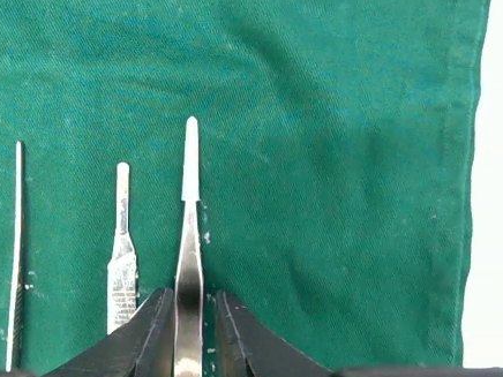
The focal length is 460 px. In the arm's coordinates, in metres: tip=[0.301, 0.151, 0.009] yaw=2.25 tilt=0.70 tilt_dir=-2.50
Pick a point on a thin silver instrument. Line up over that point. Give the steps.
Thin silver instrument: pixel (188, 283)
Spot straight below the gripper: (185, 291)
Offset right in the picture ≈ 0.001 m
Offset up in the picture ≈ 0.003 m
Picture right, in the arm's axes = (cos(yaw), sin(yaw)) = (cos(2.25), sin(2.25)) = (-0.628, 0.778)
Picture up, in the arm's axes = (-sin(yaw), cos(yaw)) = (-0.778, -0.628)
Move = offset right × picture right + offset up × picture up = 0.001 × (-0.628, 0.778) + 0.003 × (-0.778, -0.628) = (-0.003, -0.001) m
Goal = tip + move = (0.301, 0.151) + (-0.003, -0.001) = (0.298, 0.150) m
Distance to move = √((-0.003)² + (-0.001)²) = 0.003 m
Lined up before the move (within 0.02 m)? 0.003 < 0.02, so yes
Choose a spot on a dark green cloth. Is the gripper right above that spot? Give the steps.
Dark green cloth: pixel (327, 75)
Spot straight below the gripper: (185, 291)
Offset right in the picture ≈ 0.045 m
Offset up in the picture ≈ 0.070 m
Picture right, in the arm's axes = (cos(yaw), sin(yaw)) = (cos(2.25), sin(2.25)) = (-0.628, 0.778)
Picture up, in the arm's axes = (-sin(yaw), cos(yaw)) = (-0.778, -0.628)
Move = offset right × picture right + offset up × picture up = 0.045 × (-0.628, 0.778) + 0.070 × (-0.778, -0.628) = (-0.083, -0.009) m
Goal = tip + move = (0.301, 0.151) + (-0.083, -0.009) = (0.218, 0.142) m
Distance to move = √((-0.083)² + (-0.009)²) = 0.083 m
Lined up (within 0.02 m)? 0.083 ≥ 0.02, so no
